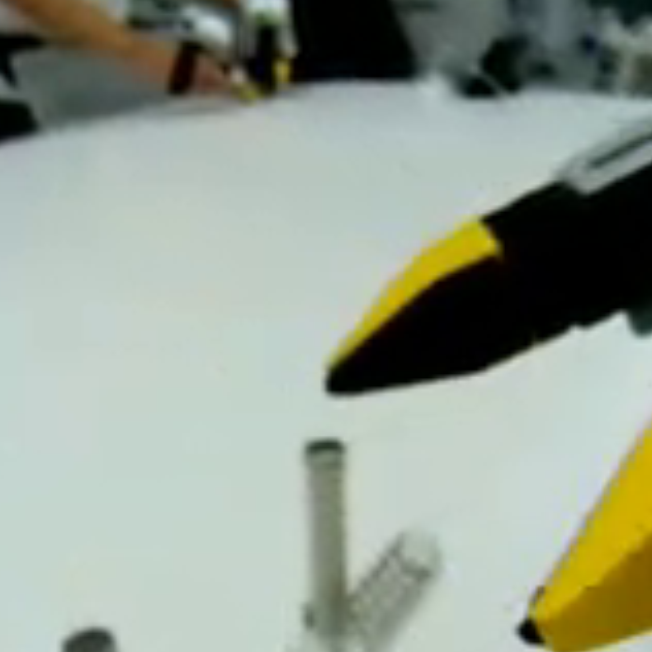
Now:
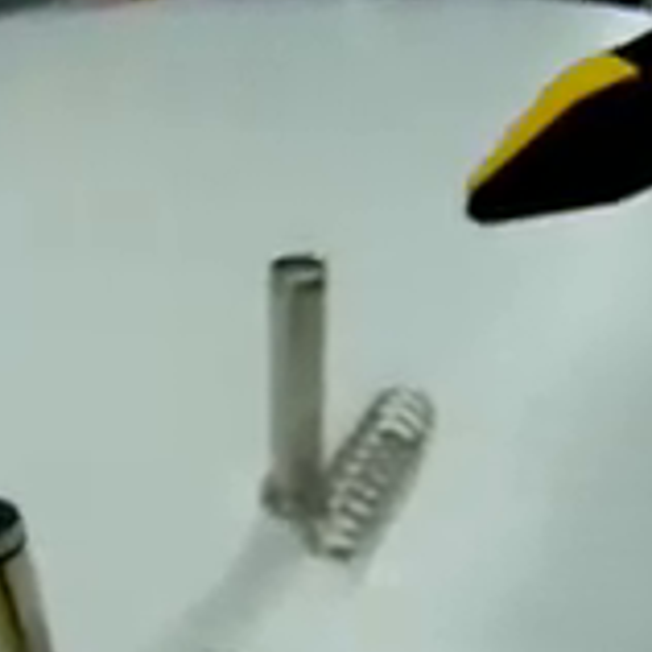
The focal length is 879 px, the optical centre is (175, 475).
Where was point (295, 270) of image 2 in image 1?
[322, 452]
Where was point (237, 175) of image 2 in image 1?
[308, 317]
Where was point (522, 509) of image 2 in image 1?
[506, 629]
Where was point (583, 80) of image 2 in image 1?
moved
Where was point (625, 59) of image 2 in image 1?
moved
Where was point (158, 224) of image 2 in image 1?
[237, 367]
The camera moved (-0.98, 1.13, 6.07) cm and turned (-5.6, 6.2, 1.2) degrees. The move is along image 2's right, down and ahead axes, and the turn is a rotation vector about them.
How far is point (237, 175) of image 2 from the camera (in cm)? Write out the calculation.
Same point in image 1: (308, 317)
Lens distortion: too large to triangulate
Estimated depth ≈ 40.8 cm
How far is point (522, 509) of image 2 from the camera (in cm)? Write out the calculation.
Same point in image 1: (506, 629)
Lens distortion: too large to triangulate
Estimated depth ≈ 19.4 cm
